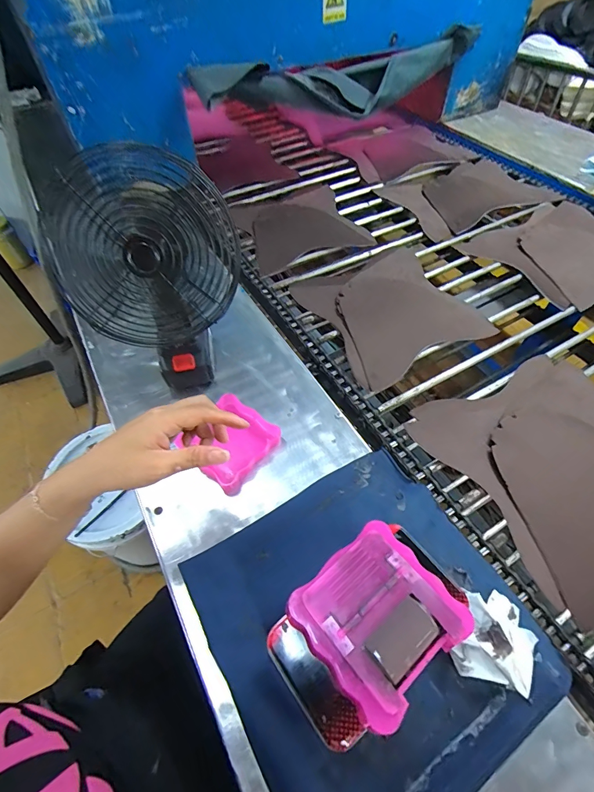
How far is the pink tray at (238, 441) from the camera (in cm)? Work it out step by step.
Edges: (259, 413), (205, 475)
Real size ≈ 11.3 cm
Size in pixels = √((259 − 205)² + (475 − 413)²) = 82 px
Focal length ≈ 380 px
Distance from the camera = focal length × real size / size in pixels = 380 × 11.3 / 82 = 52.4 cm
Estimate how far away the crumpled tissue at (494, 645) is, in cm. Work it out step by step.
Edges: (495, 590), (473, 678)
Real size ≈ 9.0 cm
Size in pixels = √((495 − 473)² + (678 − 590)²) = 91 px
Distance from the camera = focal length × real size / size in pixels = 380 × 9.0 / 91 = 37.6 cm
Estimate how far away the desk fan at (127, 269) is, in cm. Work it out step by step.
Edges: (175, 153), (176, 392)
Real size ≈ 31.5 cm
Size in pixels = √((176 − 175)² + (392 − 153)²) = 239 px
Distance from the camera = focal length × real size / size in pixels = 380 × 31.5 / 239 = 50.1 cm
